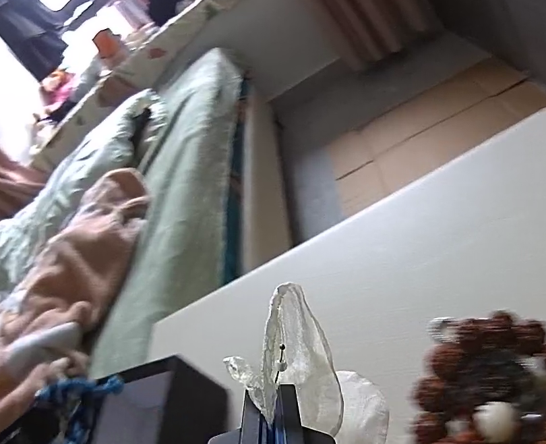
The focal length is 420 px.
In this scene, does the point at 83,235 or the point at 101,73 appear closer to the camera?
the point at 83,235

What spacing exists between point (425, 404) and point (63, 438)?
17.6 centimetres

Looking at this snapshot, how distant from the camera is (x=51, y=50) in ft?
6.413

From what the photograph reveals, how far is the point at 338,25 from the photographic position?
1448 millimetres

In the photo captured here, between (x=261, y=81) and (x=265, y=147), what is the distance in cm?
60.7

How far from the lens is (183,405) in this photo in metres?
0.248

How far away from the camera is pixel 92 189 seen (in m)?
0.787

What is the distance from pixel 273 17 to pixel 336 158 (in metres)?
0.713

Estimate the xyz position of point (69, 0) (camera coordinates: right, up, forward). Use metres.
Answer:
(-1.312, 1.539, 2.248)

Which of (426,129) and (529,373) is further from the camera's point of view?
(426,129)

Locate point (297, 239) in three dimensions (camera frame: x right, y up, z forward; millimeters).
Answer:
(68, -47, 1153)

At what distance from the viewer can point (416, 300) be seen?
25.0cm

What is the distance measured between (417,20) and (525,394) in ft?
5.439

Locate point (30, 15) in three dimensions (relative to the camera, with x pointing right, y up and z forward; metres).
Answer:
(-1.300, 1.211, 1.814)

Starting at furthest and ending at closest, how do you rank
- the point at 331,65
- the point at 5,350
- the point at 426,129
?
the point at 331,65 → the point at 426,129 → the point at 5,350

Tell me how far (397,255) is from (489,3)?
1089 millimetres

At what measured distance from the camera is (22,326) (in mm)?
505

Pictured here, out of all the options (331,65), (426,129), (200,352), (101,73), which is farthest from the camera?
(101,73)

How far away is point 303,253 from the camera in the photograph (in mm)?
353

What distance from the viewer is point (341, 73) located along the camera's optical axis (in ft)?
5.628

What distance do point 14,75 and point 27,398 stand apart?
8.288ft

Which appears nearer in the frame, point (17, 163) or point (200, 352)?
point (200, 352)

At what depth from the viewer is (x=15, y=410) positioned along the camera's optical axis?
35.8 cm
